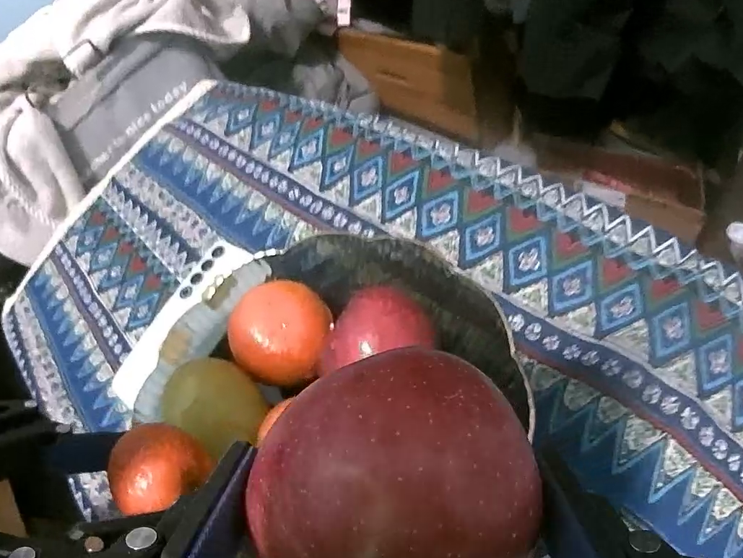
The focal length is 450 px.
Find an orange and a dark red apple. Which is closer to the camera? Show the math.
Orange: at (276, 330), depth ~ 25.6 cm
Dark red apple: at (396, 496), depth ~ 7.5 cm
Depths: 7.5 < 25.6
Answer: dark red apple
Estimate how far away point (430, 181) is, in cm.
31.9
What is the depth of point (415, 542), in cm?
7.5
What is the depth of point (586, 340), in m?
0.25
